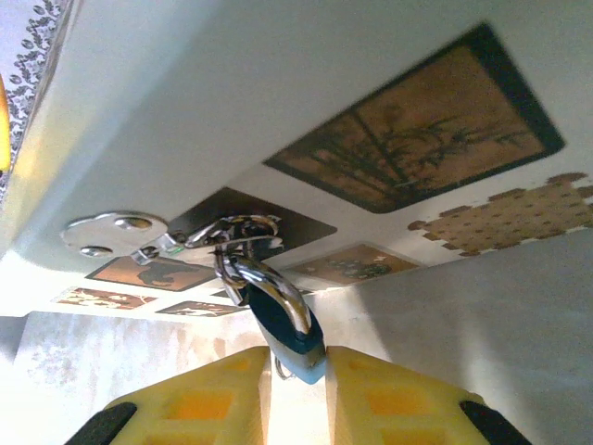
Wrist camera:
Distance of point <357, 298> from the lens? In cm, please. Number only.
11.0

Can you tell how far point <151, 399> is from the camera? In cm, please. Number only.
6.5

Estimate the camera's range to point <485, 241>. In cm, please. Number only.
8.1

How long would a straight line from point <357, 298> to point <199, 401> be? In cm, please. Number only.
5.5

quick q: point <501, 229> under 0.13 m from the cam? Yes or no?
yes

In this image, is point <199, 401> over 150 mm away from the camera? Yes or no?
no

